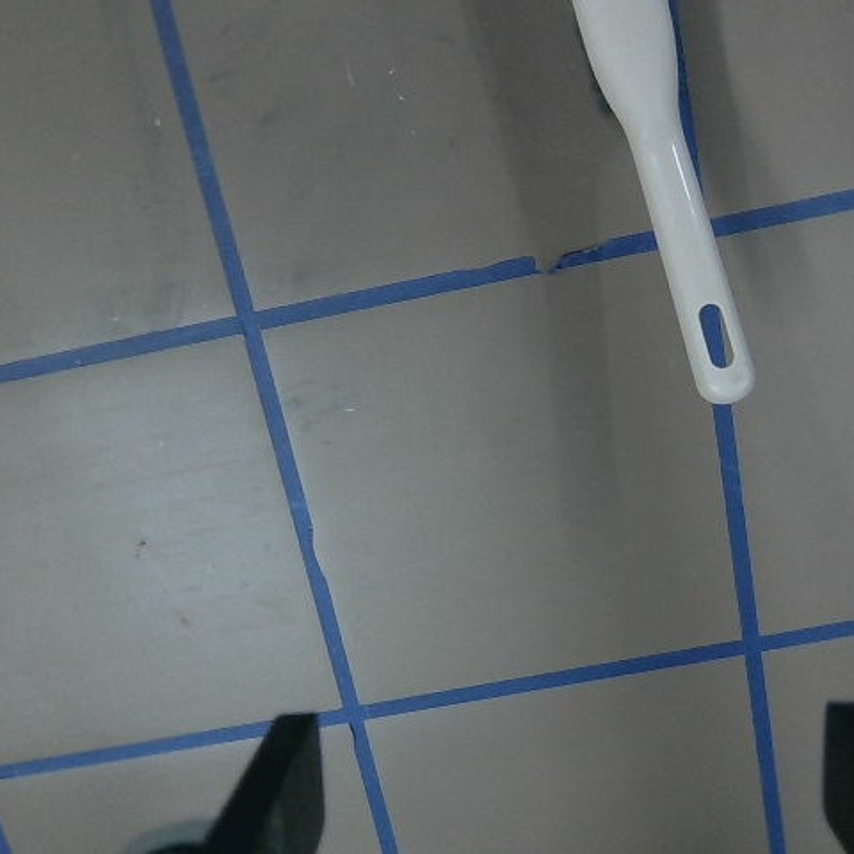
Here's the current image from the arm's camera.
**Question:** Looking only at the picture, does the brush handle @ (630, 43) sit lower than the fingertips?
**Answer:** no

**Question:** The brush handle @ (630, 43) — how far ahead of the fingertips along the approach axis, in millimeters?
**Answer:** 208 millimeters

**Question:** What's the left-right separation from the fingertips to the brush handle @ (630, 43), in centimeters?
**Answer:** right: 3.9 centimeters

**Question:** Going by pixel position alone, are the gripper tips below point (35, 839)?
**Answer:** no

